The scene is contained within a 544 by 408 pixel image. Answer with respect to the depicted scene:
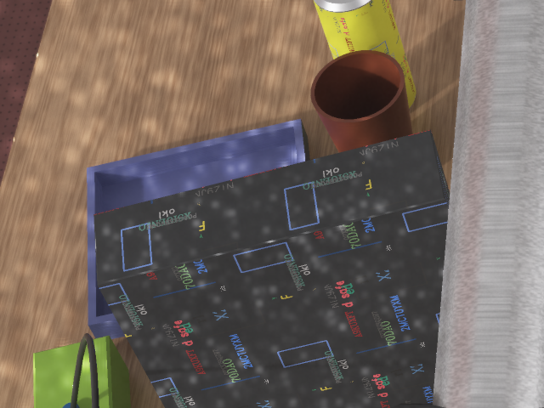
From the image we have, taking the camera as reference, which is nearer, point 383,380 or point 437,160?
point 437,160

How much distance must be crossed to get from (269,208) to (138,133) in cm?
48.1

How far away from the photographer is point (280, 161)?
4.939 ft

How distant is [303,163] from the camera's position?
1116 mm

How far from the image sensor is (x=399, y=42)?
1464 millimetres

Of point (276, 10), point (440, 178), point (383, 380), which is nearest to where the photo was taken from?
point (440, 178)

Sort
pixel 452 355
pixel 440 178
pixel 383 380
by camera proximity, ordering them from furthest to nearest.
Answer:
pixel 383 380, pixel 440 178, pixel 452 355

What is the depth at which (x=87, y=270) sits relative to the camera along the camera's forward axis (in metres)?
1.46

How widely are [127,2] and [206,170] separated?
22.1 cm

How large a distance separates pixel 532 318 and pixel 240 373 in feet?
1.06

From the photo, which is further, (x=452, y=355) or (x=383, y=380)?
(x=383, y=380)

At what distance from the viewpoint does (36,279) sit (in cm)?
149.9

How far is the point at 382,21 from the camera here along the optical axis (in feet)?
4.69

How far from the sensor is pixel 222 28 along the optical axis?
1619 mm

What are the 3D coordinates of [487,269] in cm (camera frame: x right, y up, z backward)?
(10.0, -3.0, -90.3)

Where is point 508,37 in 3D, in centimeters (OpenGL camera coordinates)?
(11.6, 8.2, -95.5)

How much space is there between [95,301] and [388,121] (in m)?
0.26

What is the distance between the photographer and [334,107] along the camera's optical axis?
143.8 cm

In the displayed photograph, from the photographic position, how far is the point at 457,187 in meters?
0.94

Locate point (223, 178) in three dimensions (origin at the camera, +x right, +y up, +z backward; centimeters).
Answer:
(-3.8, 2.0, -151.0)

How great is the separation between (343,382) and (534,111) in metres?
0.31

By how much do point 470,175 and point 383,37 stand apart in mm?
518
